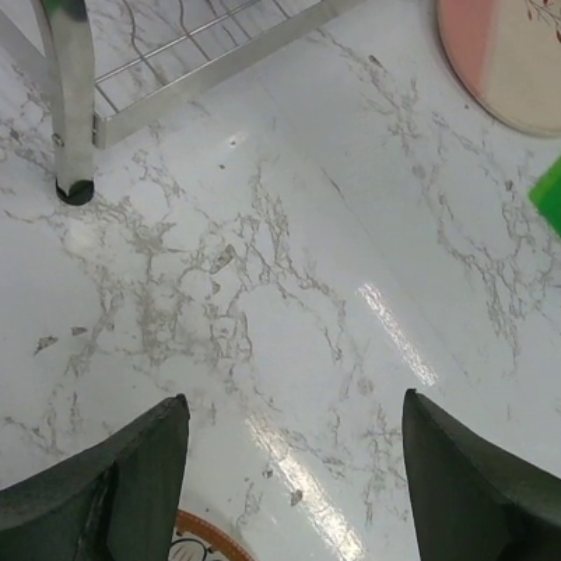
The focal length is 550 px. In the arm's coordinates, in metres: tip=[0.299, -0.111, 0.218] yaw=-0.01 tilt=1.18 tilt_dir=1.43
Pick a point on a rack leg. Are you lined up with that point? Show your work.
Rack leg: pixel (56, 24)
Going straight down, the gripper lands at: (189, 457)
Offset right in the picture: about -0.084 m
Offset up in the picture: about 0.163 m
Picture right, in the arm's axes = (cos(yaw), sin(yaw)) = (cos(-0.01), sin(-0.01)) = (1.000, -0.010)
Picture up, in the arm's axes = (-sin(yaw), cos(yaw)) = (0.010, 1.000)
Move = offset right * picture right + offset up * picture up = -0.084 * (1.000, -0.010) + 0.163 * (0.010, 1.000) = (-0.082, 0.164) m
Goal = tip + move = (0.299, -0.111) + (-0.082, 0.164) = (0.217, 0.053) m
Length of the move = sqrt((-0.082)^2 + 0.164^2) = 0.183 m
Lined up (within 0.02 m)? 0.183 >= 0.02, so no
